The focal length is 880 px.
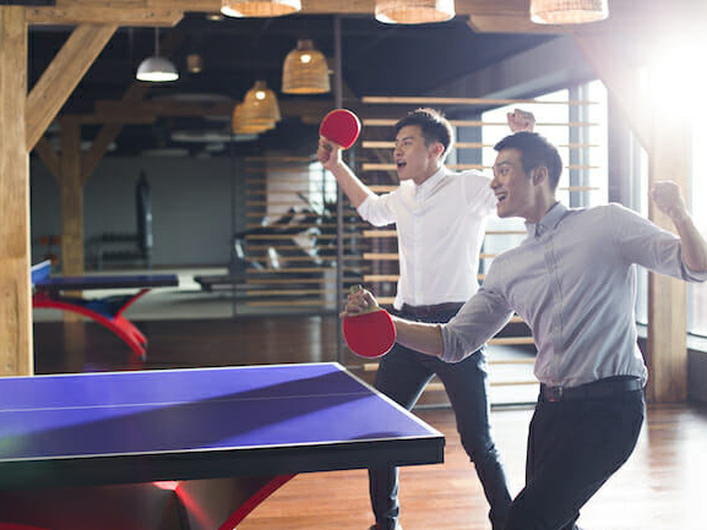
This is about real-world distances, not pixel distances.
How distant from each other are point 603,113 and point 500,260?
17.7ft

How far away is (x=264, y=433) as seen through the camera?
2002 millimetres

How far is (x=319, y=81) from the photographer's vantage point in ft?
20.3

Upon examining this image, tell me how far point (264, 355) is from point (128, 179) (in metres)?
16.0

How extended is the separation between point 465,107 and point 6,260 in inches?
253

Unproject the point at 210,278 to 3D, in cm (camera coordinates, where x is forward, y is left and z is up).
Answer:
(1348, 220, -21)

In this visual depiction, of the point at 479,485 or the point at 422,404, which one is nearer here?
the point at 479,485

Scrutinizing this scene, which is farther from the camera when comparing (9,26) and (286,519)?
(9,26)

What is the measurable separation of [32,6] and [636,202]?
4.57m

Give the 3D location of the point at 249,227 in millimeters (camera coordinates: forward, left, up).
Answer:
(11712, 1390, 507)

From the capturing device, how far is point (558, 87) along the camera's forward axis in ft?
27.1

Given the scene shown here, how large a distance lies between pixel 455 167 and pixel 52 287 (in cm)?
400

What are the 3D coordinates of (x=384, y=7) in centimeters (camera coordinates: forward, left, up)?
(298, -10, 87)

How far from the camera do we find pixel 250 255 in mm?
14993

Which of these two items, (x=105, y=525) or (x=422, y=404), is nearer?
(x=105, y=525)

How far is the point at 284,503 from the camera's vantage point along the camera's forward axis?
3789mm

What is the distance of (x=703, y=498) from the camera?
378 cm

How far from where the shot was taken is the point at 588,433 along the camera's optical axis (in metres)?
2.05

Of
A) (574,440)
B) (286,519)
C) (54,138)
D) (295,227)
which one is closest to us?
(574,440)

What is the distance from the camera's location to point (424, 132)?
10.4ft

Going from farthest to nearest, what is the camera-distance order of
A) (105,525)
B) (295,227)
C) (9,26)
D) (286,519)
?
(295,227), (9,26), (286,519), (105,525)

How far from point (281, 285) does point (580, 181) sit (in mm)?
6257

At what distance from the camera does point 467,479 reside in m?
4.08
